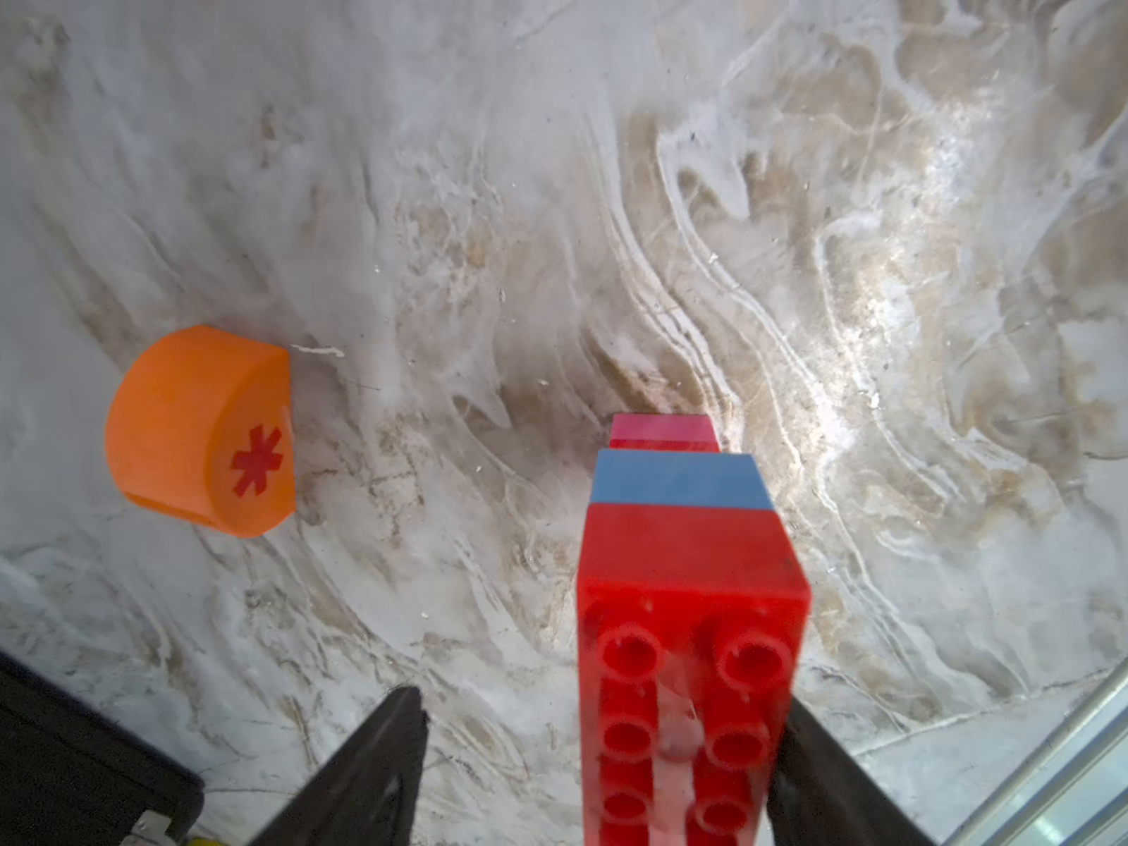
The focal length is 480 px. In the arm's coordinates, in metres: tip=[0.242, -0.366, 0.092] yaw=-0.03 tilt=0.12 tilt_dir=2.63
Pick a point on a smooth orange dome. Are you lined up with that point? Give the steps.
Smooth orange dome: at (200, 433)
Going straight down, the gripper lands at: (591, 708)
Offset right in the picture ≈ -0.119 m
Offset up in the picture ≈ 0.031 m
Picture right, in the arm's axes = (cos(yaw), sin(yaw)) = (cos(-0.03), sin(-0.03)) = (1.000, -0.030)
Picture up, in the arm's axes = (-sin(yaw), cos(yaw)) = (0.030, 1.000)
Move = offset right × picture right + offset up × picture up = -0.119 × (1.000, -0.030) + 0.031 × (0.030, 1.000) = (-0.118, 0.035) m
Goal = tip + move = (0.242, -0.366) + (-0.118, 0.035) = (0.124, -0.331) m
Distance to move = √((-0.118)² + 0.035²) = 0.123 m
Lined up (within 0.02 m)? 0.123 ≥ 0.02, so no
